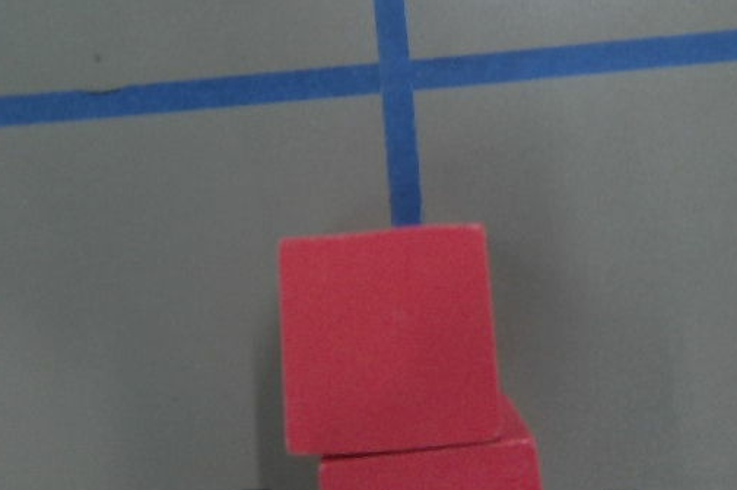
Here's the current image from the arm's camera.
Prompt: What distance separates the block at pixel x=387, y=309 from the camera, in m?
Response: 0.159 m

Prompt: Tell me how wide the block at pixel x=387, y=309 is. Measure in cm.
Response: 4.9 cm

